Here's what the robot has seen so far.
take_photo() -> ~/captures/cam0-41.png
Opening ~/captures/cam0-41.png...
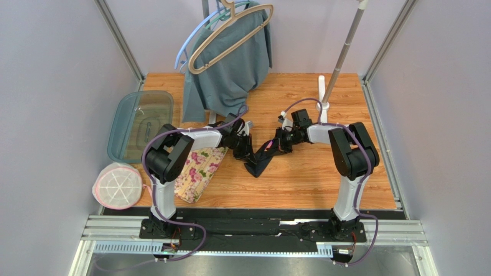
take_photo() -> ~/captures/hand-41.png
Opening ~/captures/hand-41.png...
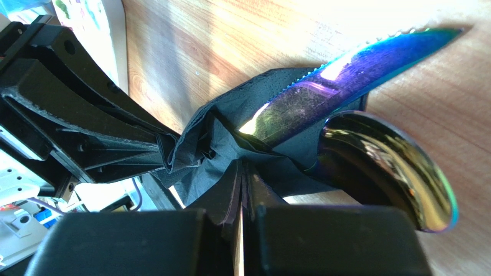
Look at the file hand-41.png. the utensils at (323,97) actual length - 8.4 centimeters
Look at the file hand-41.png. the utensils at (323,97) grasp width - 1.4 centimeters
